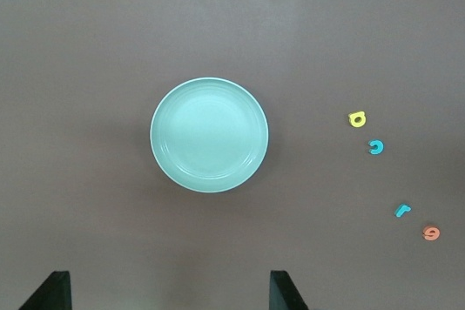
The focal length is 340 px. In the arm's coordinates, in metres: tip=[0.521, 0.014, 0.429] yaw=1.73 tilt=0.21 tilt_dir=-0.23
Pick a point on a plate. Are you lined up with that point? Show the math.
Plate: at (210, 131)
Spot straight below the gripper: (206, 115)
Error right in the picture ≈ 0.006 m
Error up in the picture ≈ -0.027 m
Picture right, in the arm's axes = (cos(yaw), sin(yaw)) = (cos(1.73), sin(1.73)) = (-0.159, 0.987)
Picture up, in the arm's axes = (-sin(yaw), cos(yaw)) = (-0.987, -0.159)
Move = error right × picture right + error up × picture up = 0.006 × (-0.159, 0.987) + (-0.027) × (-0.987, -0.159) = (0.026, 0.010) m
Target = tip + move = (0.521, 0.014) + (0.026, 0.010) = (0.547, 0.024) m
Distance to move = √(0.026² + 0.010²) = 0.028 m
Lined up (within 0.02 m)? 0.028 ≥ 0.02, so no
